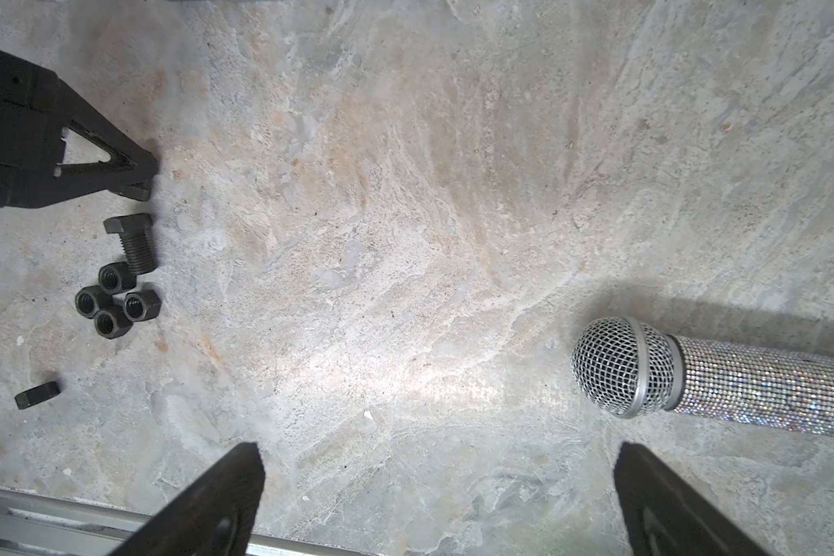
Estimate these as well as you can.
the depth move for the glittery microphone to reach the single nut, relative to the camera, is farther
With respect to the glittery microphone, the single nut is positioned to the left in the frame.
